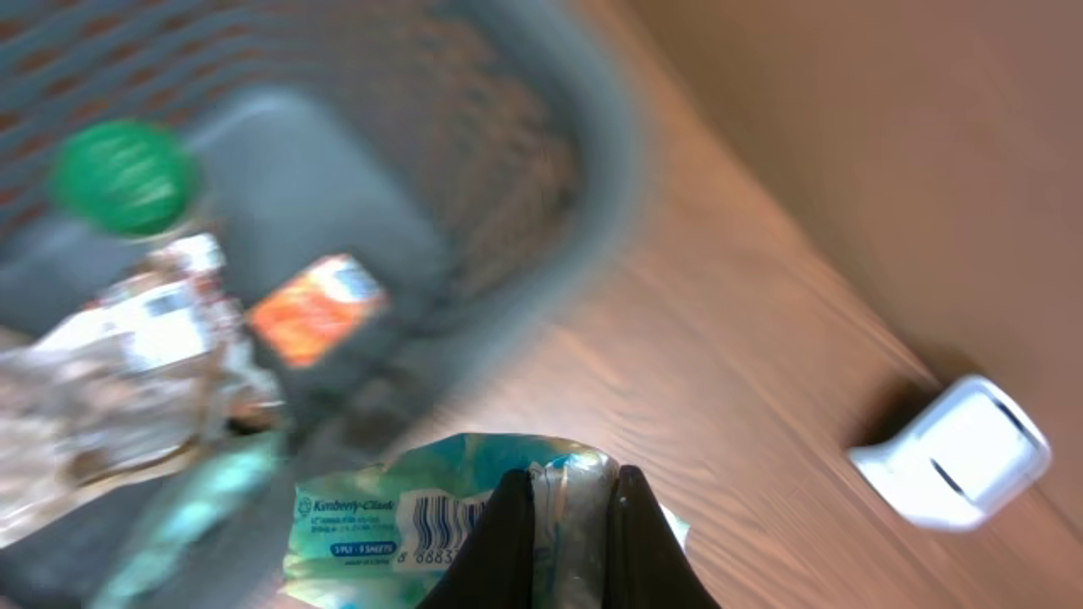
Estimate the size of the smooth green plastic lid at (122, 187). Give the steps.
Real span ~ 6.6 cm
Edges: (108, 231), (144, 124)
Apparent span = sqrt((144 - 108)**2 + (231 - 124)**2) = 113 px
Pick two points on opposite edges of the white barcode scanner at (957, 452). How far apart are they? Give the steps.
Real span ~ 14.2 cm
Edges: (892, 505), (1017, 405)
Apparent span = sqrt((1017 - 892)**2 + (505 - 405)**2) = 160 px
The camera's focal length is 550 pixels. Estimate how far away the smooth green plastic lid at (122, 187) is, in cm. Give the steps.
Depth = focal length * real span / apparent span = 550 * 6.6 / 113 = 32.1 cm
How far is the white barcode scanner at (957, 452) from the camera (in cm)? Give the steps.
Depth = focal length * real span / apparent span = 550 * 14.2 / 160 = 48.8 cm
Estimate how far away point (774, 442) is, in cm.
52.6
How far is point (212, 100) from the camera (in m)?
0.396
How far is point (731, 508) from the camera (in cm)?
50.5
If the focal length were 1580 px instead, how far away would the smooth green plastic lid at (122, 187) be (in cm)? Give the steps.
Depth = focal length * real span / apparent span = 1580 * 6.6 / 113 = 92.3 cm
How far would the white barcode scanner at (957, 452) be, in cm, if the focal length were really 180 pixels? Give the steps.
Depth = focal length * real span / apparent span = 180 * 14.2 / 160 = 16.0 cm
